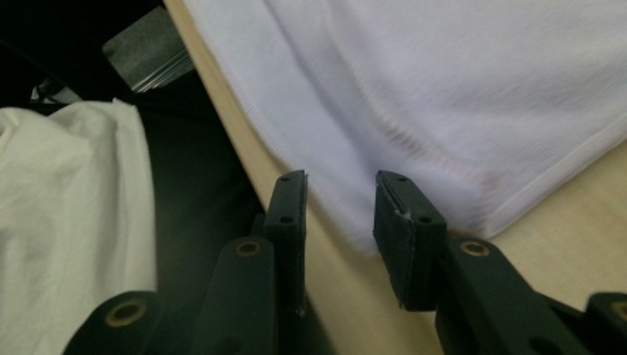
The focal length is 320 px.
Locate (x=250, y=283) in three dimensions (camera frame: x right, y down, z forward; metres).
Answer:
(-0.011, 0.019, 0.058)

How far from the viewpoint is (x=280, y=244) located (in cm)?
7.4

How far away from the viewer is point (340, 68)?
0.18 m

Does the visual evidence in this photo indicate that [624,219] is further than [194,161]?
No

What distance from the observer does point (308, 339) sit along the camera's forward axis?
0.14 m

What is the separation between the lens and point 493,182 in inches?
4.87

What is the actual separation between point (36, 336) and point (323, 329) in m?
0.18

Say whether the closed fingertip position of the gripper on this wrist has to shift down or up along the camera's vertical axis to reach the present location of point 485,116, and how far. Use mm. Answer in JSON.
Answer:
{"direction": "up", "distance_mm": 35}

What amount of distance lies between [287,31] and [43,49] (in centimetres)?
37.8

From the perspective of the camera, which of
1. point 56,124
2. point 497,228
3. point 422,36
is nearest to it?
point 497,228

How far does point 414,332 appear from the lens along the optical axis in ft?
0.42

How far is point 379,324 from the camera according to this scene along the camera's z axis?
0.13m

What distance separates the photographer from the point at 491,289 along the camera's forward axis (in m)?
0.06

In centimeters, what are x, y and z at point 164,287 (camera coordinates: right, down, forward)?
(-9.5, 7.1, 20.6)

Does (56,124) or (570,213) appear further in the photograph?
(56,124)

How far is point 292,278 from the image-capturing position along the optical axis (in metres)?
0.07

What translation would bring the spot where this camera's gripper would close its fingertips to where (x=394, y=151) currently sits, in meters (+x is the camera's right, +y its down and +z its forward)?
(0.027, -0.018, 0.029)

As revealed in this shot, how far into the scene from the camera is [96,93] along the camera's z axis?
1.494ft

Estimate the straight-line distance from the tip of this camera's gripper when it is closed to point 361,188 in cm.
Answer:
3.2

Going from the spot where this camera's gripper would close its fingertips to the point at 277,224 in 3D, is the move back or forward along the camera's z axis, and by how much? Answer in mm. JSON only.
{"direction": "back", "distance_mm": 38}

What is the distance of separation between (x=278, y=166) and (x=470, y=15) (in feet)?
0.44

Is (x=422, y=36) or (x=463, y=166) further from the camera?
(x=422, y=36)

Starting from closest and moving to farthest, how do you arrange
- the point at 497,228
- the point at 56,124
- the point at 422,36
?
the point at 497,228 < the point at 422,36 < the point at 56,124

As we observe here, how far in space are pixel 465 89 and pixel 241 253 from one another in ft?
0.46

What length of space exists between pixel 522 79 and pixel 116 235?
9.99 inches

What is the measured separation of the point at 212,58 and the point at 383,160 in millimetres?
157

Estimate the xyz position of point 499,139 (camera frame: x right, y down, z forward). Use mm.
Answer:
(83, -17, 142)
